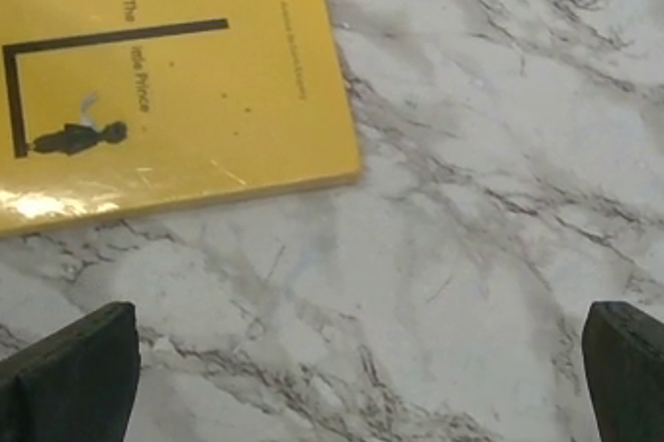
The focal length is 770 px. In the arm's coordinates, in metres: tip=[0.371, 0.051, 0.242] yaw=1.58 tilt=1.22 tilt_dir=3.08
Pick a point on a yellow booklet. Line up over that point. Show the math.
Yellow booklet: pixel (83, 81)
Spot straight below the gripper: (291, 416)
Offset right in the image ≈ -0.107 m
Offset up in the image ≈ 0.156 m
Image right, in the arm's axes = (cos(yaw), sin(yaw)) = (cos(1.58), sin(1.58)) = (-0.009, 1.000)
Image up, in the arm's axes = (-sin(yaw), cos(yaw)) = (-1.000, -0.009)
Move = offset right * image right + offset up * image up = -0.107 * (-0.009, 1.000) + 0.156 * (-1.000, -0.009) = (-0.155, -0.108) m
Target = tip + move = (0.371, 0.051) + (-0.155, -0.108) = (0.216, -0.057) m
Length of the move = sqrt((-0.155)^2 + (-0.108)^2) = 0.189 m
Already lined up (within 0.02 m)? 0.189 >= 0.02, so no
